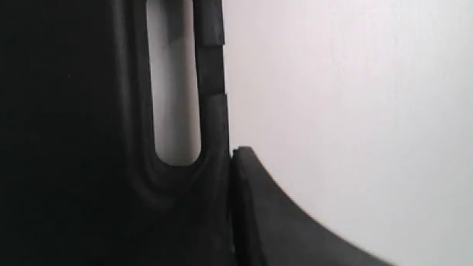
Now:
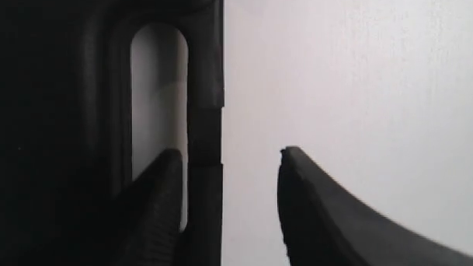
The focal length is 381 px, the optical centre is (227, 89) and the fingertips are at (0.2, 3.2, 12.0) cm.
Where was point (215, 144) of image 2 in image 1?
[219, 77]
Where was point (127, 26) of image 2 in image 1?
out of view
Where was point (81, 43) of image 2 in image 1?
out of view
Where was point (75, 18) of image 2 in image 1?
out of view
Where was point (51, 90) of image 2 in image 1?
[90, 26]
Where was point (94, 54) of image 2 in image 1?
out of view
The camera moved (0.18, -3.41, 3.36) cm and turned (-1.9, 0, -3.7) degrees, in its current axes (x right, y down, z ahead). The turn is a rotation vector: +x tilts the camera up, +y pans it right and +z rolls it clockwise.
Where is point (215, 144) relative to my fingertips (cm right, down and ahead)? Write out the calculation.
Match in image 1: (219, 77)
Lens distortion: small
Without the rotation = (219, 77) rotated by (1.9, 0, 3.7) degrees = (220, 64)
Parallax in y = 64 - 144 = -80 px
Pixels from centre = 64 - 89 = -25 px
Depth = (focal length × move down - pixels from centre × move ahead) / parallax = (381 × (-3.41) - (-25) × 3.36) / (-80) = (-1299.21 - (-84)) / (-80) = -1215.21 / (-80) = 15.2 cm
Right of the camera = (x - centre x) × depth / focal length = (215 - 227) × 15.2 / 381 = -0.5 cm
Down from the camera = (y - centre y) × depth / focal length = (144 - 89) × 15.2 / 381 = 2.2 cm
From the fingertips = (right, down, depth) - fingertips = (-0.5, 2.2, 15.2) - (0.2, 3.2, 12.0) = (-0.7, -1.0, 3.2) cm
Between the fingers? no
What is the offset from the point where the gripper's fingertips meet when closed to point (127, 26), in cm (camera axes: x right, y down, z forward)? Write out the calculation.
Match in image 1: out of view, so can't triangulate
Depth ≈ 12.5 cm
Right of the camera = (x - centre x) × depth / focal length = (127 - 227) × 12.5 / 381 = -3.3 cm
Down from the camera = (y - centre y) × depth / focal length = (26 - 89) × 12.5 / 381 = -2.1 cm
From the fingertips = (right, down, depth) - fingertips = (-3.3, -2.1, 12.5) - (0.2, 3.2, 12.0) = (-3.5, -5.3, 0.5) cm
Between the fingers? no
